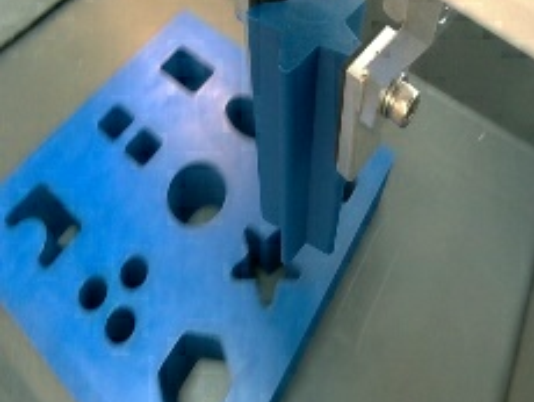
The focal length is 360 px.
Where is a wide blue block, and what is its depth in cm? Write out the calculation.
Location: (135, 245)
Endpoints: (33, 156), (302, 343)
Apparent size = sqrt((302 - 33)^2 + (343 - 156)^2) = 328 px
Real size ≈ 23.0 cm
Depth = focal length * real size / apparent size = 360 * 23.0 / 328 = 25.2 cm
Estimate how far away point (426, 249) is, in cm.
30.8
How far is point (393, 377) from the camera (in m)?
0.26
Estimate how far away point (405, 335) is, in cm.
27.7
